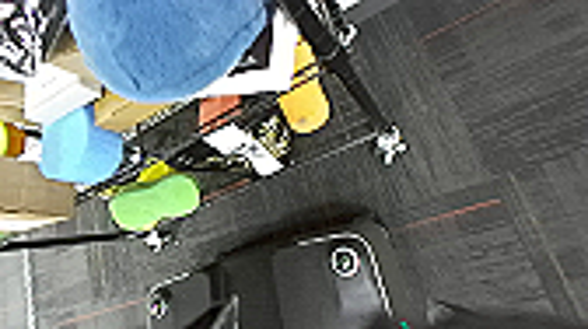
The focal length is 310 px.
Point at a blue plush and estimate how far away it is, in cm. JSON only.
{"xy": [159, 47], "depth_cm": 21.8}
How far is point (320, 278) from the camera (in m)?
0.633
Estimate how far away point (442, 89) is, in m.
0.804
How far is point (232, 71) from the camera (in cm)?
30.5
